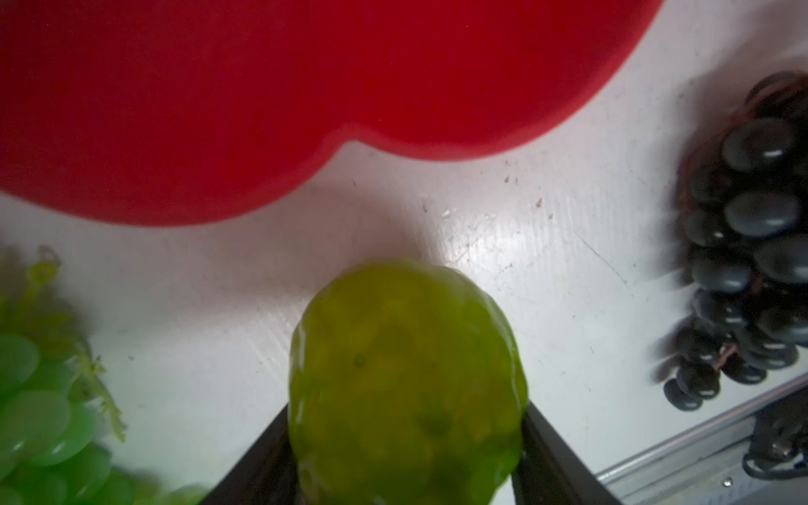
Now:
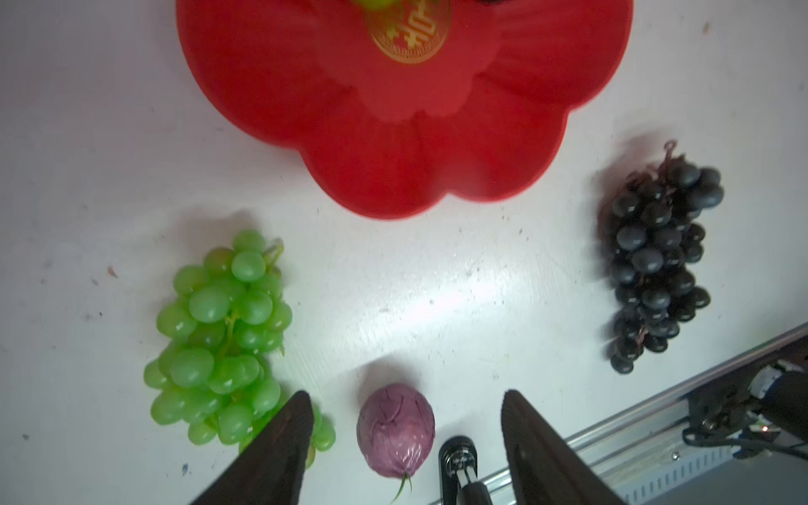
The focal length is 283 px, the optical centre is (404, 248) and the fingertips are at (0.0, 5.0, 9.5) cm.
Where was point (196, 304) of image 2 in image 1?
out of view
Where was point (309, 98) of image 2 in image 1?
out of view
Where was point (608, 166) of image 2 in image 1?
[714, 70]
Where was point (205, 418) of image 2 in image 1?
out of view
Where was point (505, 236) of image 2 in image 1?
[511, 209]
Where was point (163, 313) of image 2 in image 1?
out of view
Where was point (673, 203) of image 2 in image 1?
out of view
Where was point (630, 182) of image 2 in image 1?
[764, 99]
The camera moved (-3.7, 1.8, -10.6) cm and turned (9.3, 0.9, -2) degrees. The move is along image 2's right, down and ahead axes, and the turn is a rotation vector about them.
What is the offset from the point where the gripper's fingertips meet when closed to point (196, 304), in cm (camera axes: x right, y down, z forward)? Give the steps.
Same point in image 1: out of view, so can't triangulate
Depth by eye ~ 14.6 cm
Right of the camera ~ -10.8 cm
Down from the camera ~ 2.7 cm
Offset = (right, down, depth) - fingertips = (-10.8, 2.7, 14.6) - (0.0, 5.0, 9.5) = (-10.8, -2.3, 5.1) cm
Would the fingertips close on that exact spot? no
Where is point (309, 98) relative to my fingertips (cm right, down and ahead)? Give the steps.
Same point in image 1: out of view, so can't triangulate
Depth by eye ~ 17.7 cm
Right of the camera ~ -5.9 cm
Down from the camera ~ -8.8 cm
Offset = (right, down, depth) - fingertips = (-5.9, -8.8, 17.7) - (0.0, 5.0, 9.5) = (-5.9, -13.8, 8.2) cm
Would the fingertips close on that exact spot? no
